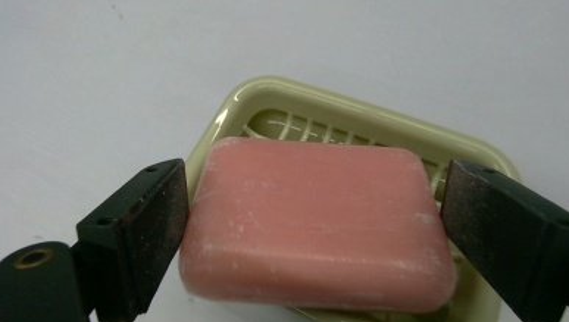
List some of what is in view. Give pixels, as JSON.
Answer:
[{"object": "pink soap", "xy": [315, 224]}]

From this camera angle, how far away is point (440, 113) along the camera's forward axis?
0.163 meters

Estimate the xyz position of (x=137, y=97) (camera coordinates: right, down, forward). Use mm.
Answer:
(-88, -38, 193)

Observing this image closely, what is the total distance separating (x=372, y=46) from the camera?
187mm

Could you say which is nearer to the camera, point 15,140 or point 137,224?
point 137,224

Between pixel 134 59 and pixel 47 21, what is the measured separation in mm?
89

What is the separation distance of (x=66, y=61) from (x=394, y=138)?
0.710ft

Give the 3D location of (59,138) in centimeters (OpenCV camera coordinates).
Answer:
(-13.2, -1.3, 18.7)

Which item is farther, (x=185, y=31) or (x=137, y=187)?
(x=185, y=31)

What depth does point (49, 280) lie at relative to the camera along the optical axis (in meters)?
0.055

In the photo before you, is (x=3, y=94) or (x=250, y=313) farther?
(x=3, y=94)

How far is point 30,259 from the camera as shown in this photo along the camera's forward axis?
0.062 meters

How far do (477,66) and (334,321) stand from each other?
15.1 centimetres

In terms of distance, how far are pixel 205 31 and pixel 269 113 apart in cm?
9.5

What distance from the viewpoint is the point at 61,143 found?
0.186 metres

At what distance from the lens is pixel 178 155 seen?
17.2 cm

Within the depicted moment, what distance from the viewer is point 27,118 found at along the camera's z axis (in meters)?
0.198

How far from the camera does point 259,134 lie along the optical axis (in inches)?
6.00
